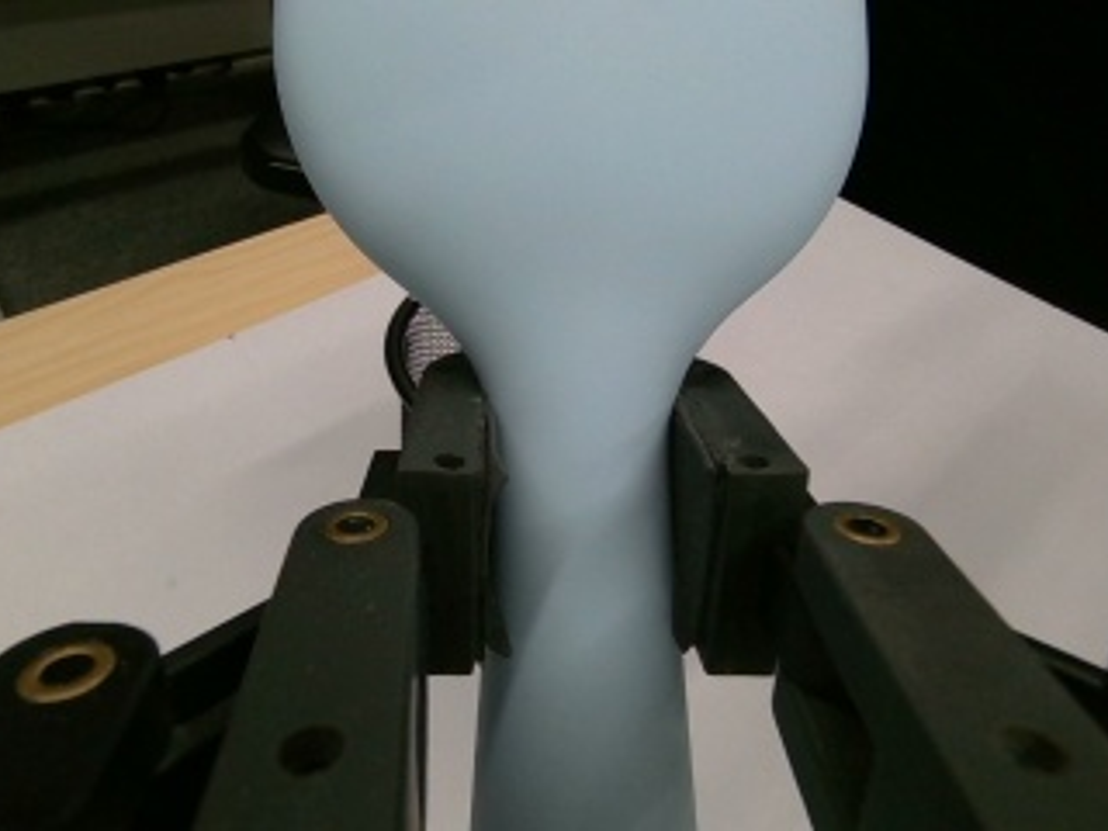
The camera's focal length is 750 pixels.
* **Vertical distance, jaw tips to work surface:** 15.9 centimetres
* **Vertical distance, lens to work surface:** 24.4 centimetres
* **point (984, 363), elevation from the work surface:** 0.0 centimetres
